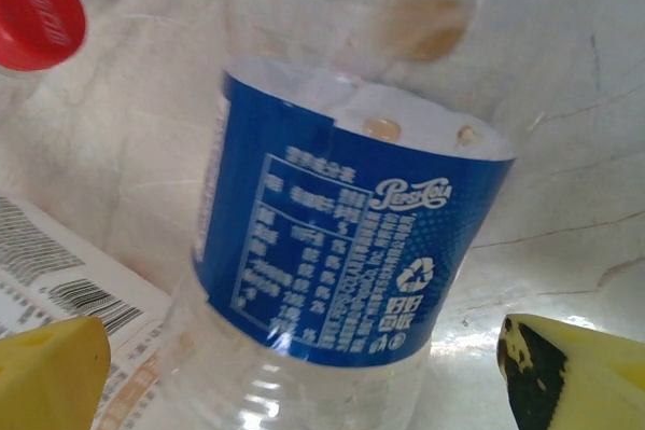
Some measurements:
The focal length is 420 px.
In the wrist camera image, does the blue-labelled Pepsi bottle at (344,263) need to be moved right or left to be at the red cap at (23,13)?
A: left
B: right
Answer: A
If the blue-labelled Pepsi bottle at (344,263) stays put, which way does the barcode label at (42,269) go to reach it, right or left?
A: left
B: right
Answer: B
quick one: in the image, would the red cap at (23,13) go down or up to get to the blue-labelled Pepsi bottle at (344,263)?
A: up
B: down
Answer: B
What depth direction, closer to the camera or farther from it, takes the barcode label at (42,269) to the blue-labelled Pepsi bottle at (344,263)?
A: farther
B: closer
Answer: B
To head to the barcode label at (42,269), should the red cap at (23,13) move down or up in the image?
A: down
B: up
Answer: A
